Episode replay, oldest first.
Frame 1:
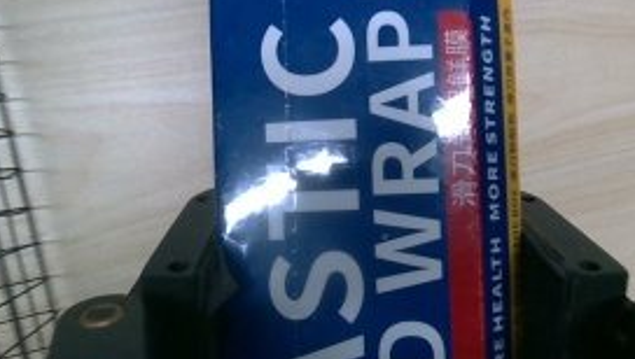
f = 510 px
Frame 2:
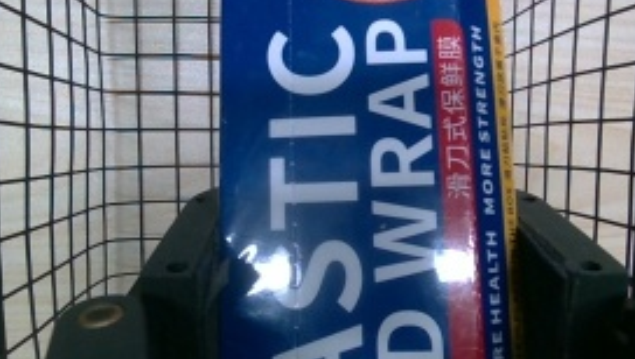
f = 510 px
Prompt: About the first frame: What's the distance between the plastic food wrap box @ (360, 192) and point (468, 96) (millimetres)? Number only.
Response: 23

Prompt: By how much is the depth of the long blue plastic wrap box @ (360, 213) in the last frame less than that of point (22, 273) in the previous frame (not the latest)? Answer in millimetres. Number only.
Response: 103

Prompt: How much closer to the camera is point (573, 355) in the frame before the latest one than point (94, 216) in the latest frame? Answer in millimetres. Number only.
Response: 109

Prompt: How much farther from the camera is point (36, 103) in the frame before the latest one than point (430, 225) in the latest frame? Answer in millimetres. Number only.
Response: 101

